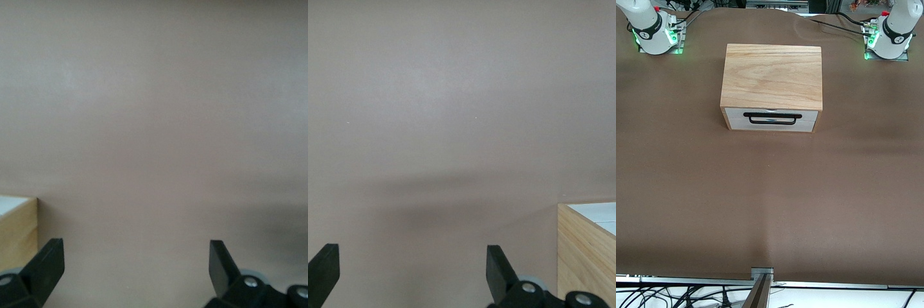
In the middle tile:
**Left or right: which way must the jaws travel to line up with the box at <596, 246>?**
Right

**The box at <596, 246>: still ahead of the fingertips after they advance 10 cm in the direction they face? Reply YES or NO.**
YES

